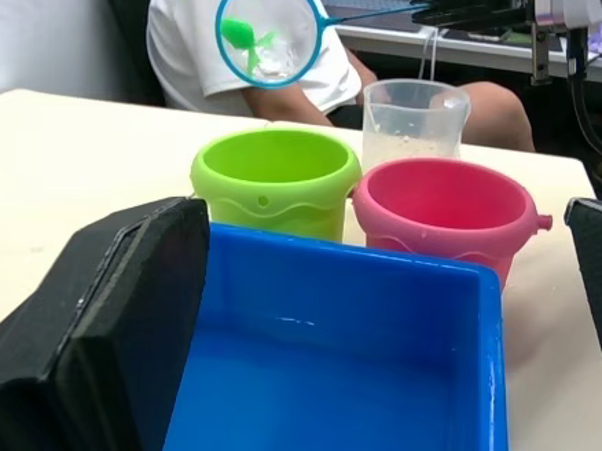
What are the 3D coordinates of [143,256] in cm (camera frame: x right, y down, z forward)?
(-2.0, 0.4, 7.0)

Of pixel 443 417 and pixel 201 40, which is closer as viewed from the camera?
pixel 443 417

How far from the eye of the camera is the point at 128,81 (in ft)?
3.212

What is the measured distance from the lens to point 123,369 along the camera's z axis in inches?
2.48

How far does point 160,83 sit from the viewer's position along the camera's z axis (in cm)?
92.7

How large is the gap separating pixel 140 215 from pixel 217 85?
31.38 inches

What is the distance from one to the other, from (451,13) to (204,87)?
1.837 ft

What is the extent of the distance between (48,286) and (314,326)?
25.1 centimetres

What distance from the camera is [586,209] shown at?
90mm

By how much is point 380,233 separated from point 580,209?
21.5 cm

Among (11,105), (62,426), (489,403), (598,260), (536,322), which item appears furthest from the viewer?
(11,105)

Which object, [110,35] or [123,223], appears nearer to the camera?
[123,223]

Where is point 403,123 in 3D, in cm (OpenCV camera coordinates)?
(7.5, -7.5, 39.0)

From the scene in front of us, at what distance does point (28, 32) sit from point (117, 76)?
166mm

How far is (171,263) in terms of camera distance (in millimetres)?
79

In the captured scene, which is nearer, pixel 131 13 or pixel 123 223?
pixel 123 223

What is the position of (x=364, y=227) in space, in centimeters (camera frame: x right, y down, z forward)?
(3.8, 0.1, 31.8)

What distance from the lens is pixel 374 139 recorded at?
427 mm

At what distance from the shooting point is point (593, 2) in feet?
0.958

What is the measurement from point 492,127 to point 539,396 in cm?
61.6

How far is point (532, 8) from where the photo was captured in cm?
30.9

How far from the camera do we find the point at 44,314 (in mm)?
63

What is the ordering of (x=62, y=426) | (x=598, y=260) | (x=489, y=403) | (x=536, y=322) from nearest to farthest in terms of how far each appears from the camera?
(x=62, y=426) < (x=598, y=260) < (x=489, y=403) < (x=536, y=322)
